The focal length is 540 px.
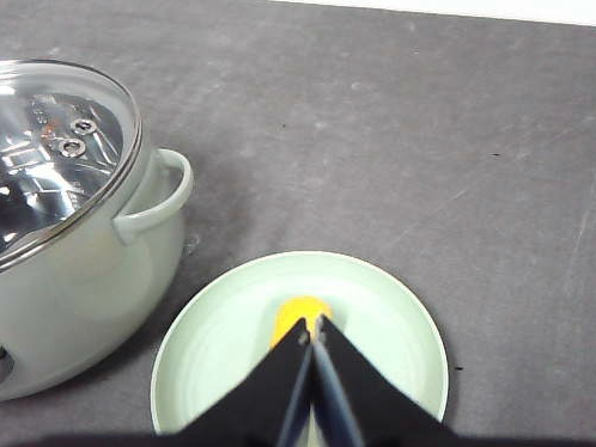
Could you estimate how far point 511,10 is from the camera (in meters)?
0.71

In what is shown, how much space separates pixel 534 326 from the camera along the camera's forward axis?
0.40 m

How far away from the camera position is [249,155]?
566 millimetres

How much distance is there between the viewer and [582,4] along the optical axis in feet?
2.21

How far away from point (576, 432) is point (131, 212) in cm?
32.1

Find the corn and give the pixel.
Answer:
[298, 313]

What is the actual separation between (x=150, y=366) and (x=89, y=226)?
0.13 metres

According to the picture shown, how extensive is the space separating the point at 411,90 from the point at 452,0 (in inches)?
7.72

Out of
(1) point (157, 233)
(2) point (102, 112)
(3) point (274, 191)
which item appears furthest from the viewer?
(3) point (274, 191)

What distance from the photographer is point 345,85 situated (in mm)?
641

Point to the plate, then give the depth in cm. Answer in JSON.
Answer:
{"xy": [222, 349], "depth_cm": 40.4}

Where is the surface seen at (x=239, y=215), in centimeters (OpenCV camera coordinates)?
(-5.4, -0.7, 50.7)

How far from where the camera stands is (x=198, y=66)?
2.287 ft

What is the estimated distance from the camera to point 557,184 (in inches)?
19.67

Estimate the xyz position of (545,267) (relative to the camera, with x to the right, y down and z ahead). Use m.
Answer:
(0.202, 0.036, 0.437)

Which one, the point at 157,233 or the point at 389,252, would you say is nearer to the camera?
the point at 157,233

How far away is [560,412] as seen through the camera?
13.98 inches

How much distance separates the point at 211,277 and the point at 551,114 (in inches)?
15.58

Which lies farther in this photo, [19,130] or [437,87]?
[437,87]
